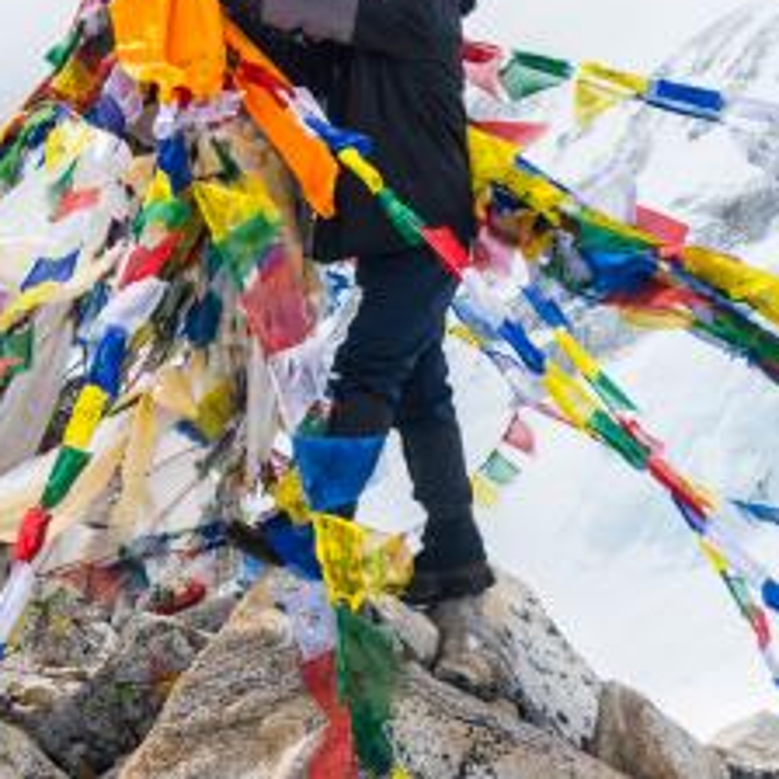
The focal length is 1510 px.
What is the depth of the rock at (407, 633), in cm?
570.7
